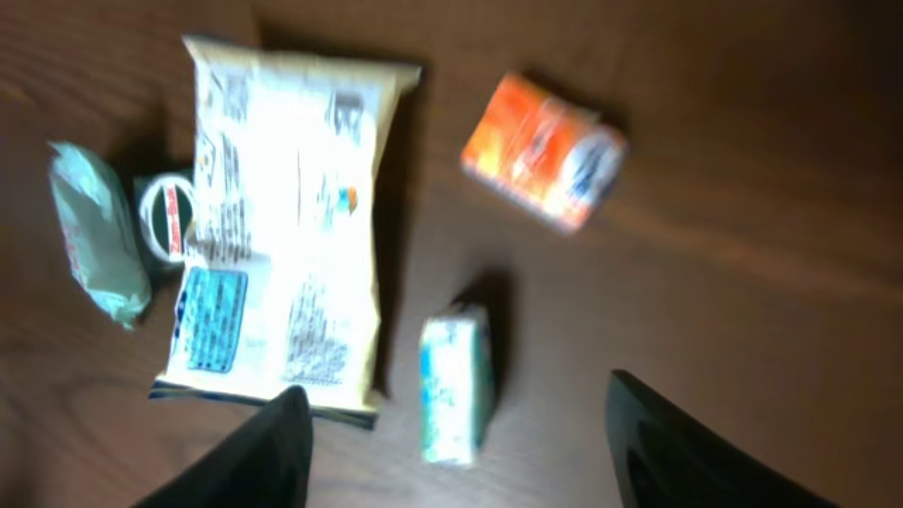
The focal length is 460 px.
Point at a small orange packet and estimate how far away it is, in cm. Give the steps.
Position in the image: (543, 154)
Opposite edges: (483, 116), (603, 189)
Span in pixels = √((603 - 483)² + (189 - 116)²) = 140 px
Real span ≈ 7.0 cm
Distance = focal length · real span / span in pixels = 460 · 7.0 / 140 = 23.0 cm
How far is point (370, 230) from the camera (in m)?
0.244
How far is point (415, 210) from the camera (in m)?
0.276
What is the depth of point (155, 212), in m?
0.298
